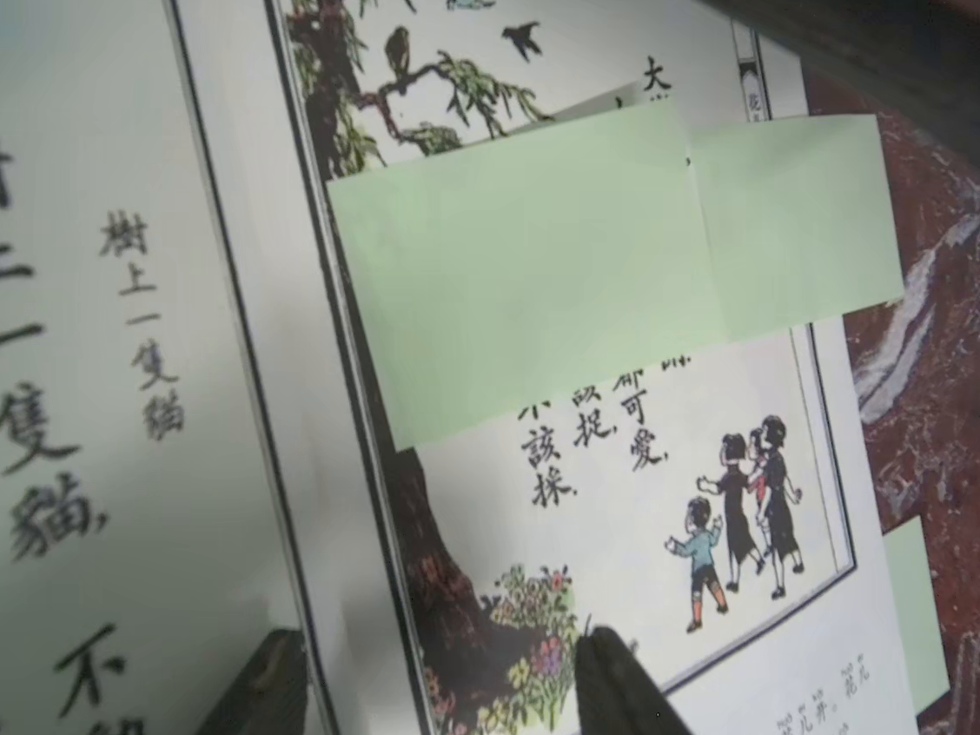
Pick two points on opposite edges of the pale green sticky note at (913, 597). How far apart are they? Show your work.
Real size ≈ 5.3 cm
Opposite edges: (901, 524), (932, 702)
Size in the image = sqrt((932 - 901)^2 + (702 - 524)^2) = 181 px
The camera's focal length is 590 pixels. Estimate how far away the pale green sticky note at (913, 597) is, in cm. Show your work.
Depth = focal length * real size / size in the image = 590 * 5.3 / 181 = 17.3 cm
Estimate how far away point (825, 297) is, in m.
0.168
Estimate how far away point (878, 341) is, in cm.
18.0
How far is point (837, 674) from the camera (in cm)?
16.6
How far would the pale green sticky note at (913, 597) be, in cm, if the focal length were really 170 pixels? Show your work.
Depth = focal length * real size / size in the image = 170 * 5.3 / 181 = 5.0 cm
